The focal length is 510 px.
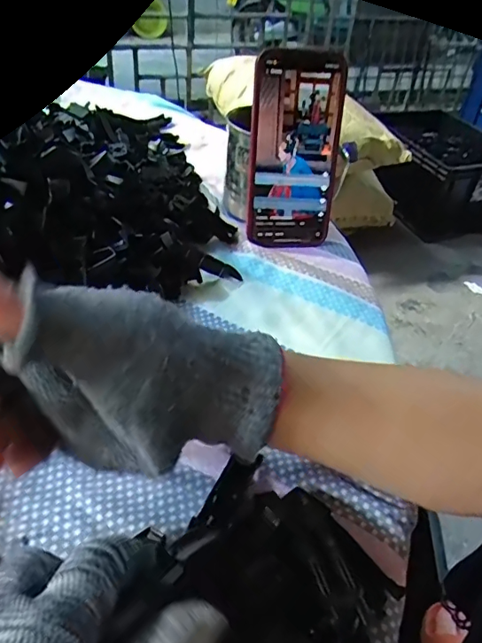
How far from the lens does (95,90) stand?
0.770 metres

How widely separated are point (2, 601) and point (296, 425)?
141 millimetres

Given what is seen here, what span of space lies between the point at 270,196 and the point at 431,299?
1.655 meters

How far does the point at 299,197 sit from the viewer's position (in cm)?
45.8

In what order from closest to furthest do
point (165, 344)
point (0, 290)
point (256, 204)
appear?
point (0, 290) < point (165, 344) < point (256, 204)

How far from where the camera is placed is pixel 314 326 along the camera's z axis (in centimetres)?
39.2

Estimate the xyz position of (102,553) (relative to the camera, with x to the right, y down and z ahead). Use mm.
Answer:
(-47, 79, 174)

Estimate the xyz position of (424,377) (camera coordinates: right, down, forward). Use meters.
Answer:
(0.102, 0.031, 0.283)

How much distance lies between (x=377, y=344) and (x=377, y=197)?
5.349 ft

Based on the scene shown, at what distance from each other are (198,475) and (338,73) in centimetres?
33.8

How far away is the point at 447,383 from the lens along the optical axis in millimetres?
283

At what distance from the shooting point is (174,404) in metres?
0.209

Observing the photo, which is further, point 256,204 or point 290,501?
point 256,204

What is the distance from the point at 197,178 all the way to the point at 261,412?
1.234ft

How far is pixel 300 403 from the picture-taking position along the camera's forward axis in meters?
0.244

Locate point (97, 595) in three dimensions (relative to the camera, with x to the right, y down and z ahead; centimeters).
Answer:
(-4.5, 8.6, 16.0)

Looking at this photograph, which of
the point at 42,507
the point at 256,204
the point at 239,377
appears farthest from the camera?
the point at 256,204

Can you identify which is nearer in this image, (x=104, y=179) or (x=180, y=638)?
(x=180, y=638)

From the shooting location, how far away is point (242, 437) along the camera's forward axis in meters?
0.237

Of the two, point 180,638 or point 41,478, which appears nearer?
point 180,638

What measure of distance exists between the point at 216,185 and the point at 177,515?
1.231 feet

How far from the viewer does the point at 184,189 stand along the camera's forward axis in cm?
47.9

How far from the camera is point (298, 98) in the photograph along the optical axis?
0.425 meters
